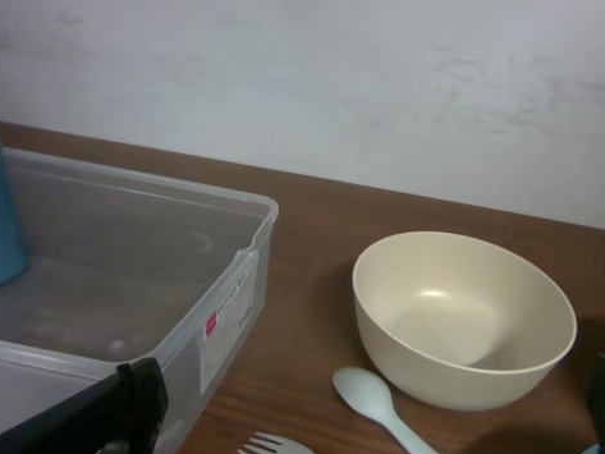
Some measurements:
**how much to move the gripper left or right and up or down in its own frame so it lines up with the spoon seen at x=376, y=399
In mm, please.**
right by 7 and down by 155

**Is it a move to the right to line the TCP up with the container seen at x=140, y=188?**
no

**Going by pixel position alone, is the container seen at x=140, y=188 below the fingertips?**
no

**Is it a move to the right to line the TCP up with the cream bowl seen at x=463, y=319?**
yes

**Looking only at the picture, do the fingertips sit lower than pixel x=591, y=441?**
no

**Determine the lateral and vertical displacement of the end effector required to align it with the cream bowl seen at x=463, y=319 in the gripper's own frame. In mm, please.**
right by 88 and down by 162

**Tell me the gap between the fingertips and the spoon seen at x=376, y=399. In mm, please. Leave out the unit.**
209

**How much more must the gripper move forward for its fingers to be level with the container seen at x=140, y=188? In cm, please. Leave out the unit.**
25.1

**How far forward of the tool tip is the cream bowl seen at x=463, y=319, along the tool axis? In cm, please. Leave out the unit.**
24.1

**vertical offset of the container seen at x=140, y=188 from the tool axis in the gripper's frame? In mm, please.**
down by 40

